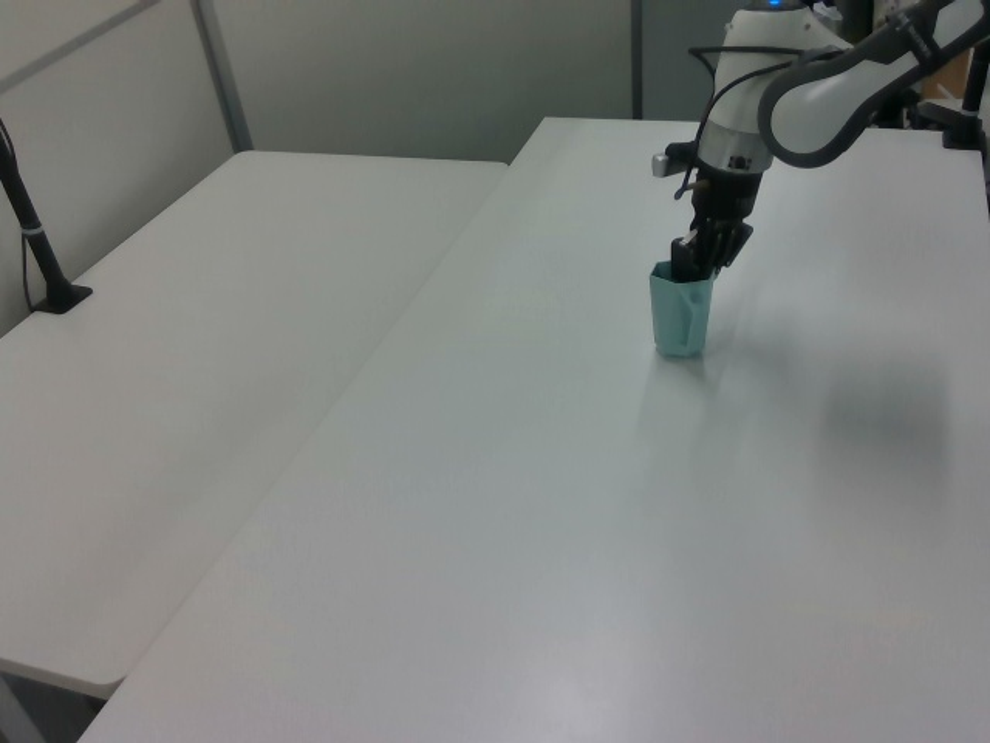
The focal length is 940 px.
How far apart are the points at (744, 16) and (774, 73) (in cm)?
6.8
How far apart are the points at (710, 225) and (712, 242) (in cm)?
2.5
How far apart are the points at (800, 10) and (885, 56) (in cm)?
15.1
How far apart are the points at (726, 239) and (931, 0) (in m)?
0.371
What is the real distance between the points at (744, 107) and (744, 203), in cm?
11.8
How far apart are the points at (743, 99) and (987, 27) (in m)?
0.255
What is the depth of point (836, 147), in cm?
94.0
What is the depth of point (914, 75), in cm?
88.5
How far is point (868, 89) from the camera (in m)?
0.903
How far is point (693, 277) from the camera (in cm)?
119.8
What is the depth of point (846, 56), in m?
0.908
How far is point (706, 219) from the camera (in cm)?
112.9
